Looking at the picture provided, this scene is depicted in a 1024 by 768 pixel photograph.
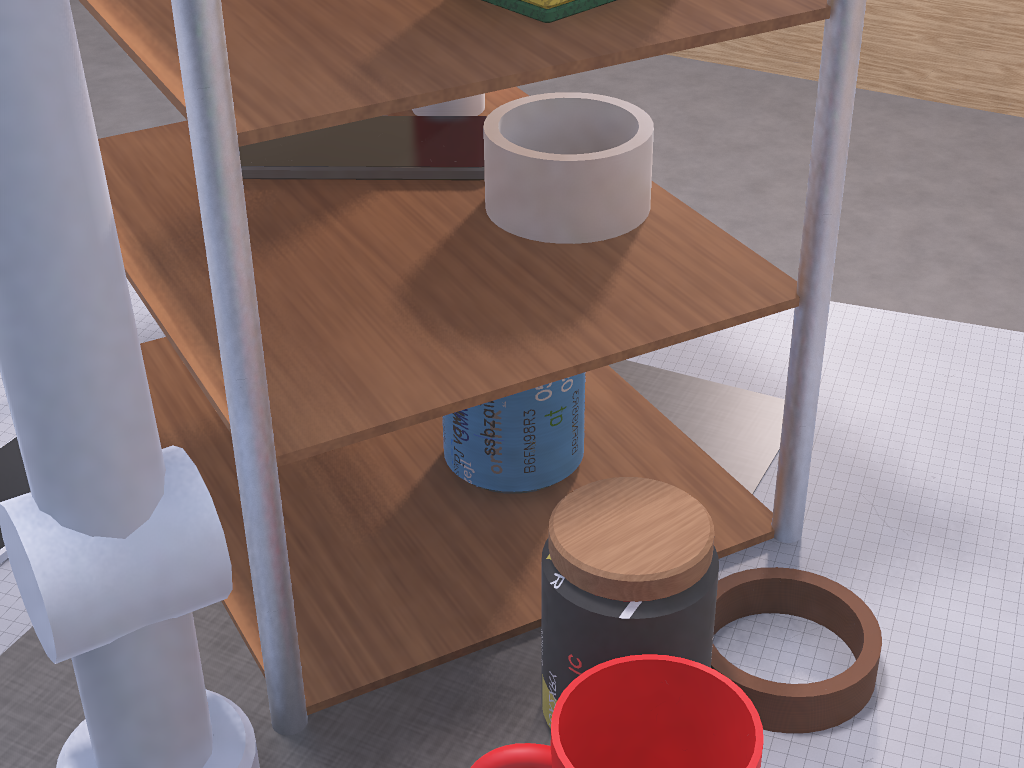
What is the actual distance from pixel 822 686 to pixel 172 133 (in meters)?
0.513

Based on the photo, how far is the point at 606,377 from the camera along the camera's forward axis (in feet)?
3.153

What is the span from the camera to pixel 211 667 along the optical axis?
75.2cm

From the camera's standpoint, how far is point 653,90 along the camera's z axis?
124.15 inches

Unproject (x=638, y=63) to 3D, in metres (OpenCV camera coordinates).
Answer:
(0.277, -0.701, 3.283)

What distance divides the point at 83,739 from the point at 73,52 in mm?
317

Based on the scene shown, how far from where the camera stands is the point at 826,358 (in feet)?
3.245

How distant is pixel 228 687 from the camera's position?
0.740 m

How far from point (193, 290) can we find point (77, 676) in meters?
0.220

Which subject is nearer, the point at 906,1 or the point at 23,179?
the point at 23,179

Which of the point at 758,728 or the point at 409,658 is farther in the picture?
the point at 409,658

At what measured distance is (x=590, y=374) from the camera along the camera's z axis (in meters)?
0.964

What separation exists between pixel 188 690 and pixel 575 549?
0.173 metres

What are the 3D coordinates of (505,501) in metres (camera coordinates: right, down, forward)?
(-0.004, 0.067, 0.854)

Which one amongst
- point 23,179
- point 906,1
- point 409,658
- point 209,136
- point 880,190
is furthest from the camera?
point 906,1

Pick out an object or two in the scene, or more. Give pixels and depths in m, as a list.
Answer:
- jar [625,579]: 0.632 m

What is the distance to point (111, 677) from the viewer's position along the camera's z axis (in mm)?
602

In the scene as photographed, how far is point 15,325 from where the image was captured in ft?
1.722
